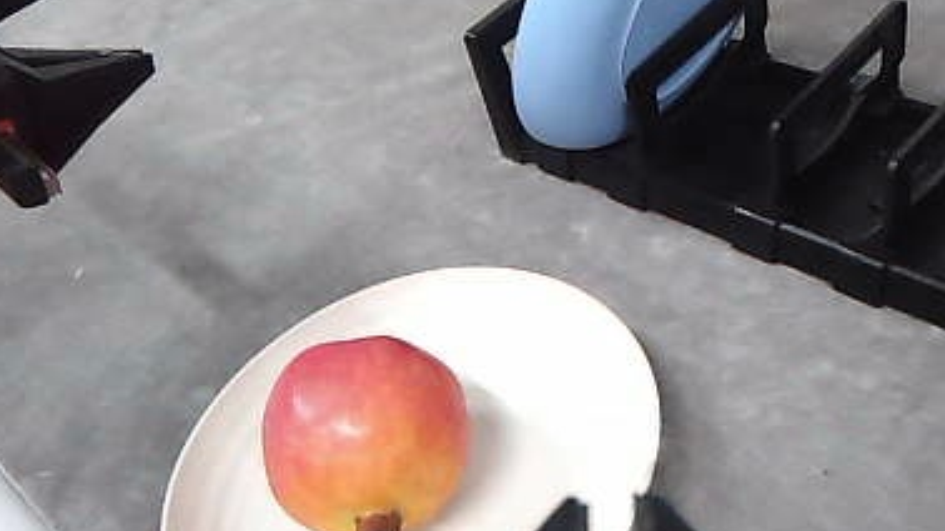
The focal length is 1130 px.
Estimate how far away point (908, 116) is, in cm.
55.6
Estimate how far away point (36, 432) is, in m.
0.530
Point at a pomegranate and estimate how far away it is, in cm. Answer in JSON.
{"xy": [367, 422], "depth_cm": 41.2}
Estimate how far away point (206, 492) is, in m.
0.459
